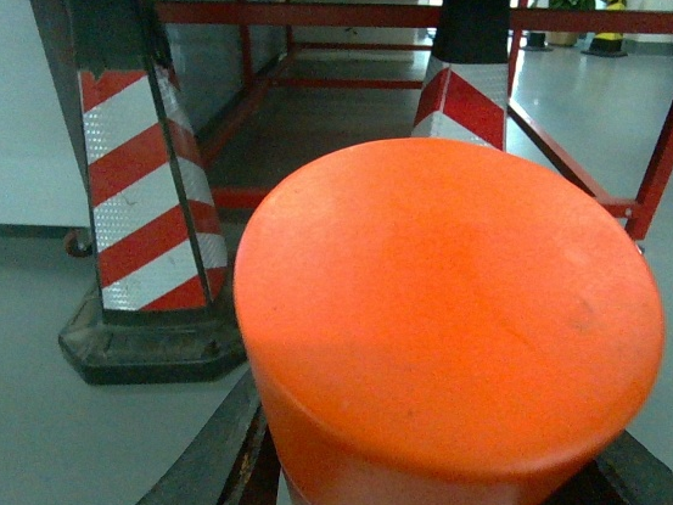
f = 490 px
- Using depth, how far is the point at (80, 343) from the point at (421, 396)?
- ~937mm
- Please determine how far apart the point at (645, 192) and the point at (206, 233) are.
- ~1029mm
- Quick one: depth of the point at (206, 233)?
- ~885mm
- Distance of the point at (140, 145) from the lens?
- ~765mm
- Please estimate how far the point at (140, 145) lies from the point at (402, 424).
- ~785mm
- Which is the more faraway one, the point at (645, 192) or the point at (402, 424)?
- the point at (645, 192)
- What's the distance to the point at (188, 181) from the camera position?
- ~823mm
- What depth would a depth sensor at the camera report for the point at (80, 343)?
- ~874mm
